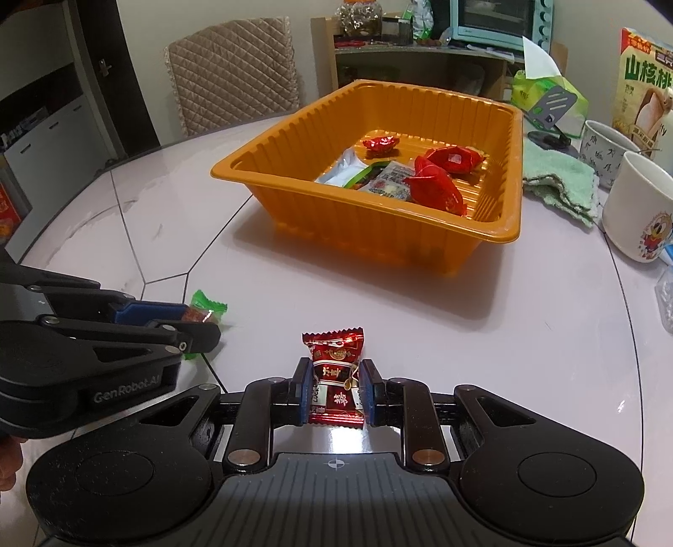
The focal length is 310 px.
Question: Which sits in front relative to the camera, the spot at (384, 386) or the spot at (534, 174)? Format: JSON
Answer: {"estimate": "spot at (384, 386)"}

Question: What's the camera depth reading for the spot at (325, 326) (cm)? Roughly is fine. Format: JSON
Answer: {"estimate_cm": 20}

Question: What's the spatial distance between the spot at (303, 410) and the spot at (242, 94) (cm)? Roughly is fine. Format: JSON
Answer: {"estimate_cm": 109}

Question: The spot at (242, 94) vs the spot at (303, 410): is the first one nearer the camera? Format: JSON
Answer: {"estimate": false}

Question: How much distance separates the camera from the spot at (185, 323) (cm)? Roughly is fine. Format: JSON
Answer: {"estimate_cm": 16}

Question: How far away does the spot at (172, 279) sit from the point where this was shot (cm)? Roughly is fine. Format: JSON
Answer: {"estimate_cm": 24}

